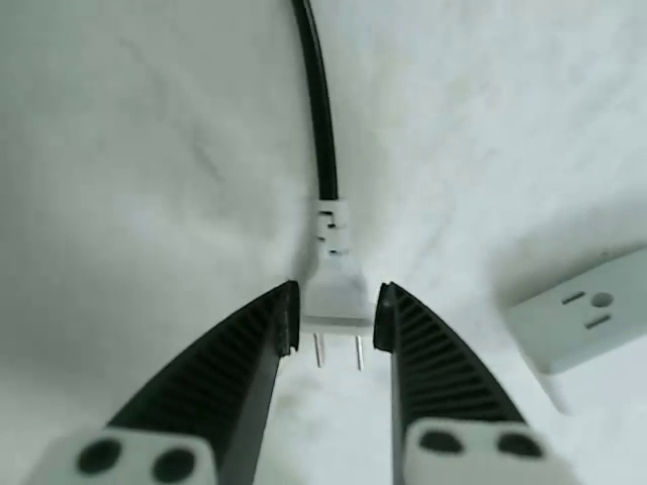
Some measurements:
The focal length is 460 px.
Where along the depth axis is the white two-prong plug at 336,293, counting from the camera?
roughly 13.0 centimeters
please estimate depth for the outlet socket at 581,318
roughly 12.3 centimeters
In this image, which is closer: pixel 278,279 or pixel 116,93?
pixel 116,93
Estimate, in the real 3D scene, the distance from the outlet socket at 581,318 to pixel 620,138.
roughly 4.8 centimeters
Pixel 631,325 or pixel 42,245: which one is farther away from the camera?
pixel 42,245
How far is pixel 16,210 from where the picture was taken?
roughly 13.4 centimeters
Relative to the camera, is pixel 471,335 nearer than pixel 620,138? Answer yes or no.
no
